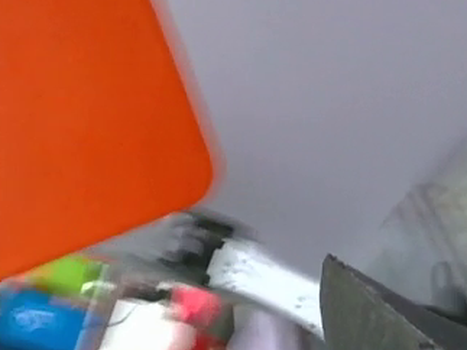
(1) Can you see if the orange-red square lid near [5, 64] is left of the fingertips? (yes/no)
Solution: Yes
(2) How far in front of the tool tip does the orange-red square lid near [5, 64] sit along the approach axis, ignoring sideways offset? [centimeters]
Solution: 15.6cm
